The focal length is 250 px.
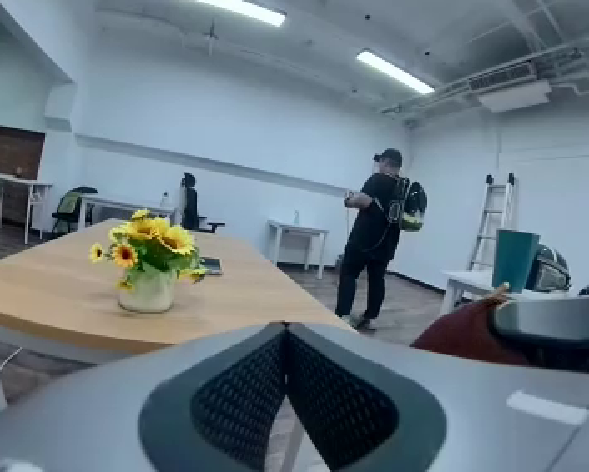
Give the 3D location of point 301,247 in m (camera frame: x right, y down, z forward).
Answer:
(0.104, 0.184, 3.920)

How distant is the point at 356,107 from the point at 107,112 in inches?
152.15

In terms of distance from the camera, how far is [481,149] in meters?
3.219

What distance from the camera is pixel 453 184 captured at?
366.5 centimetres

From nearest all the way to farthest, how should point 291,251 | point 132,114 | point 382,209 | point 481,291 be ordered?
point 481,291
point 382,209
point 132,114
point 291,251

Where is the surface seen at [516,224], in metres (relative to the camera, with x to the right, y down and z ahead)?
(2.963, -0.067, 2.764)

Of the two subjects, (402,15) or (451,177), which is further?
(451,177)

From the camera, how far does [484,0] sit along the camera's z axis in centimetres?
156.7

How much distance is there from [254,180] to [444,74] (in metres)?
3.311

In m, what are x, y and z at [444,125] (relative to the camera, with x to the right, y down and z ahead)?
(2.666, -1.865, 3.788)

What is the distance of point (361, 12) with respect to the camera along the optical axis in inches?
88.25

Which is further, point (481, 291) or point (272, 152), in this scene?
point (272, 152)

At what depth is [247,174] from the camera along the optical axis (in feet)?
11.726

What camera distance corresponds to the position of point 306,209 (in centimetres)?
401.6

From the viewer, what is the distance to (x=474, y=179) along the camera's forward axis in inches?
130.95

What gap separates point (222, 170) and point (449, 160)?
366.9 centimetres

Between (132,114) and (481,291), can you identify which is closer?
(481,291)

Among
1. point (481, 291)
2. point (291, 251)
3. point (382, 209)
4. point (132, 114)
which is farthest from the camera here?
point (291, 251)

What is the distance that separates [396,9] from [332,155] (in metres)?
2.307

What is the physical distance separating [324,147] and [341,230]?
1.461m

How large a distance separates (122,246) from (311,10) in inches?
121.78

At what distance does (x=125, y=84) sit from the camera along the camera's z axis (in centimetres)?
260.5

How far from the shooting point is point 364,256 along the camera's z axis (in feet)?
6.864
